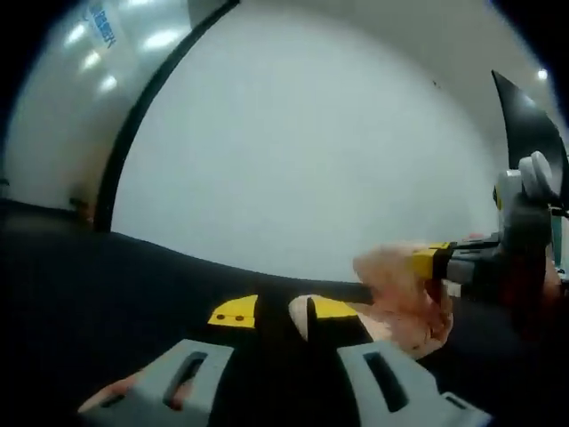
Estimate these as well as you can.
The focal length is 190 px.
depth to the spot at pixel (428, 275):
5.9 inches.
the spot at pixel (289, 261) to the spot at pixel (144, 232) dist:
20.5 inches.
the spot at pixel (292, 279) distance from the spot at pixel (428, 275):
17.8 inches.
camera depth of the spot at pixel (292, 279):
21.9 inches.
the spot at pixel (196, 263) distance from lens:
18.5 inches.
distance between the spot at pixel (413, 140) and the spot at pixel (203, 198):
39.1 inches.
the spot at pixel (144, 232) distance to camera:
20.2 inches.
camera depth of the spot at pixel (203, 198):
22.2 inches.
